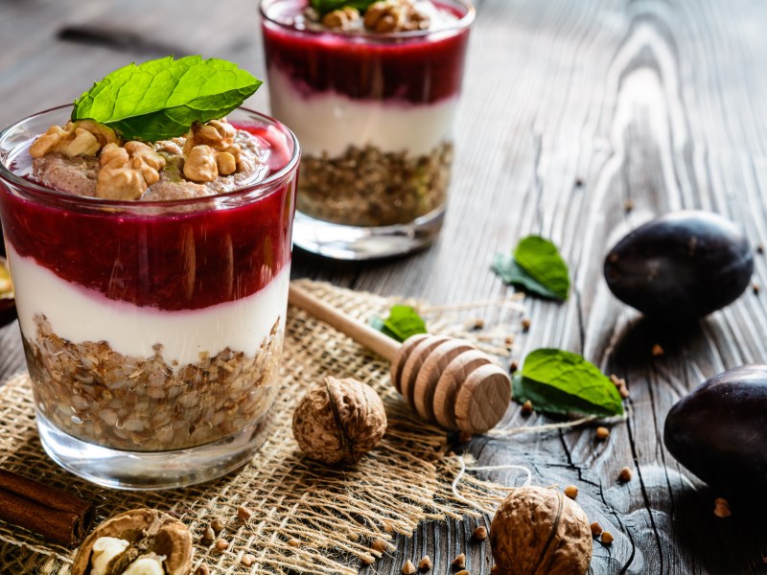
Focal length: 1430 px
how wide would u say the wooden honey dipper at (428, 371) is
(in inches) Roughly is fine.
~1 in.
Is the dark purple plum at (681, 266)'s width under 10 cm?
Yes.
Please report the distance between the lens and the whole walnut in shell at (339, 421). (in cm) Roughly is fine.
~48 cm.
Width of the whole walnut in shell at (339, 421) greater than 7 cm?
No.
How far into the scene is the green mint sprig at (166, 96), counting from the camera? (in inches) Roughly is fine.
~18 in.
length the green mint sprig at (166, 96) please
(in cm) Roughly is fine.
~6 cm.
